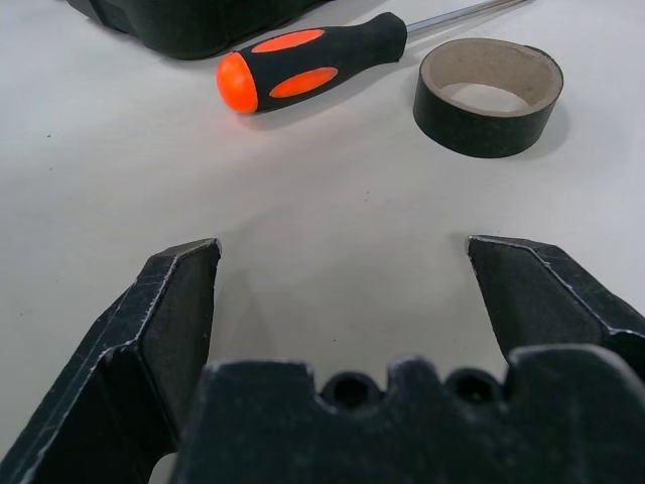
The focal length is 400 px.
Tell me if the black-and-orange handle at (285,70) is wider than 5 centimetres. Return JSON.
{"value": false}

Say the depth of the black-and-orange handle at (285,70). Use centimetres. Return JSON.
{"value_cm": 14.7}

